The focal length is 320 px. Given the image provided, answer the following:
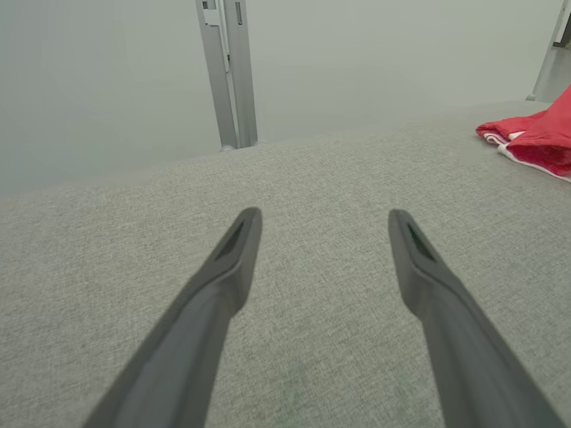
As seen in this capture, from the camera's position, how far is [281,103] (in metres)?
0.665

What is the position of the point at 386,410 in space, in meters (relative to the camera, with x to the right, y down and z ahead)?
(0.044, 0.086, 0.136)

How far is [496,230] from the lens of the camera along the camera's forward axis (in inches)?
8.58

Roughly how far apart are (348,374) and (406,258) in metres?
0.088

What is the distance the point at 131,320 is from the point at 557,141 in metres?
0.374

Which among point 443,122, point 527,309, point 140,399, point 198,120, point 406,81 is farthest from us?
point 406,81

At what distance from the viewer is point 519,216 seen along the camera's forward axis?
0.230 meters

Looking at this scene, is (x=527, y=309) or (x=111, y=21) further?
(x=111, y=21)

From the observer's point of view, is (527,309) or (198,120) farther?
(198,120)

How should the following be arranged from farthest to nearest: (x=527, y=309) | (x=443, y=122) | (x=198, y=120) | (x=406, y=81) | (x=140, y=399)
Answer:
(x=406, y=81) > (x=198, y=120) > (x=443, y=122) > (x=527, y=309) > (x=140, y=399)

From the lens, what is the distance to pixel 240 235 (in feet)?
0.306

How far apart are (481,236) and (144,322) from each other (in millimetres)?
223

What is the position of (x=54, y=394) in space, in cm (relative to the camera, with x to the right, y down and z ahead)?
(-10.4, 8.2, 15.1)

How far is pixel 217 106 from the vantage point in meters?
0.631

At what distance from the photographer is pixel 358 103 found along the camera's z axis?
72.9 centimetres

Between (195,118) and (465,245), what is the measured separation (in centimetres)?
56.0

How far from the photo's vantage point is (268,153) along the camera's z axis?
35.5 centimetres

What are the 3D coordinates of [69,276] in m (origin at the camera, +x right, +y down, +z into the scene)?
(-0.134, 0.039, 0.208)

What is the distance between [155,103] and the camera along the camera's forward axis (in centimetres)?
59.2

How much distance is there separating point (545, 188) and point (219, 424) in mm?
310

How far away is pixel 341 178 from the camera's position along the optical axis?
0.941ft

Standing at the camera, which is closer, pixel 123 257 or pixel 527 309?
pixel 527 309

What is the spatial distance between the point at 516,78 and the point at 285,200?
40.09 inches
